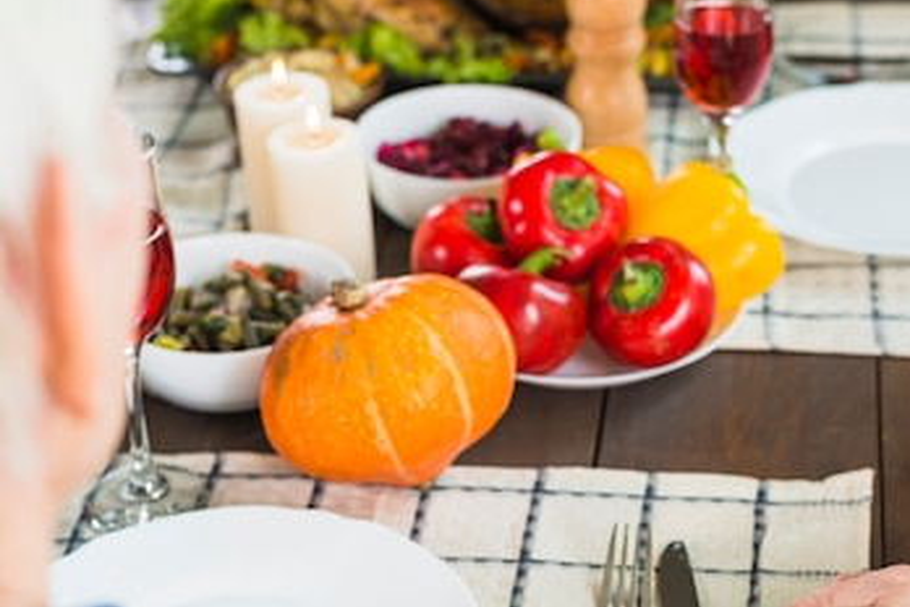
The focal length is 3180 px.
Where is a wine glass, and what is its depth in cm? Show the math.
Position in the image: (142, 467)
Endpoints: (132, 524), (152, 142)
Span in pixels = √((152 - 132)² + (524 - 142)²) = 383 px
Physical span ≈ 22.5 cm
Distance from the camera = focal length · physical span / span in pixels = 3180 · 22.5 / 383 = 186.8 cm
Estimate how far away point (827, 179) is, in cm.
222.2
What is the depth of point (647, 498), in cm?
185.6
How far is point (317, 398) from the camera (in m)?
1.829
